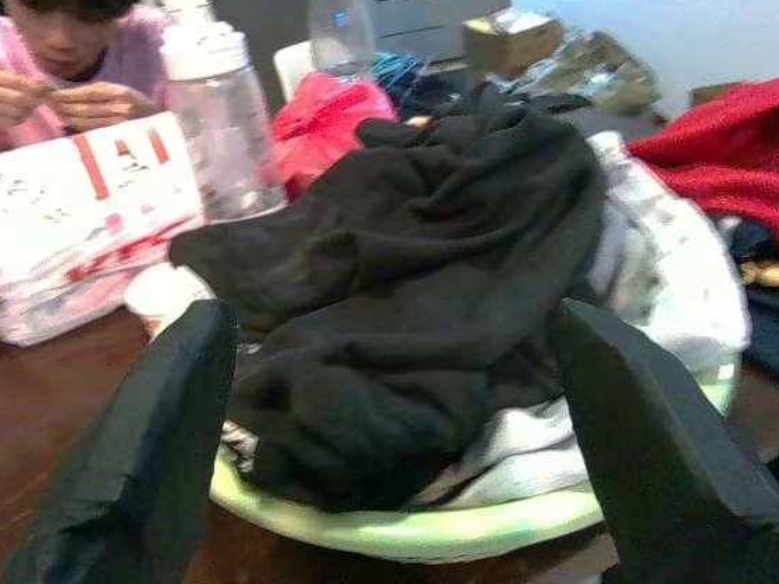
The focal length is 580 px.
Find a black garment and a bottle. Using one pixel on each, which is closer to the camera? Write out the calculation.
Black garment: at (398, 292), depth ≈ 29.4 cm
Bottle: at (340, 27), depth ≈ 67.4 cm
Compare the depths: 29.4 < 67.4
Closer to the camera: black garment
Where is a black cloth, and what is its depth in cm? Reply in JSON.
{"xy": [120, 513], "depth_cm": 6.2}
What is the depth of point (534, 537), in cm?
19.0
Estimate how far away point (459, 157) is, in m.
0.315
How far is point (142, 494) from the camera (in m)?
0.065
